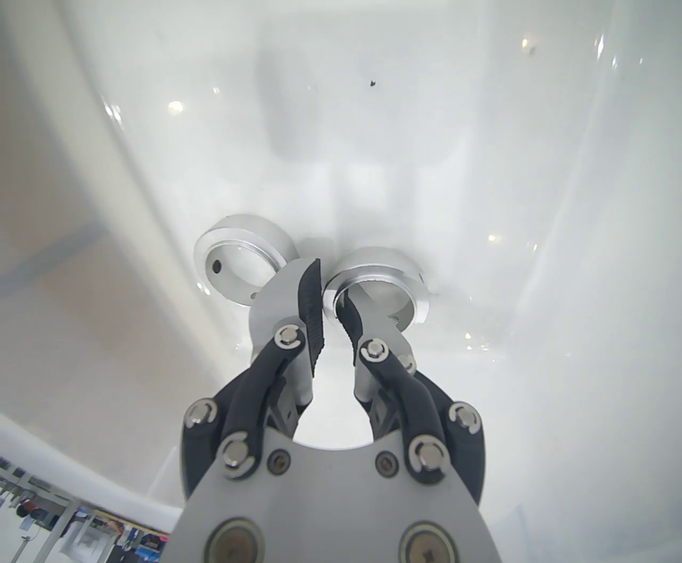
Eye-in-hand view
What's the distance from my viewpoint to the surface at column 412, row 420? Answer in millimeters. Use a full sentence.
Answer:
The picture puts the surface at column 412, row 420 at a depth of 70 millimeters.
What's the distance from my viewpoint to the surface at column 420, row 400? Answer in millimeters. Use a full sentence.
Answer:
The picture puts the surface at column 420, row 400 at a depth of 75 millimeters.
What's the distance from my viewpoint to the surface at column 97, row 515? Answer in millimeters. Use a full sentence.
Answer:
The picture puts the surface at column 97, row 515 at a depth of 2630 millimeters.
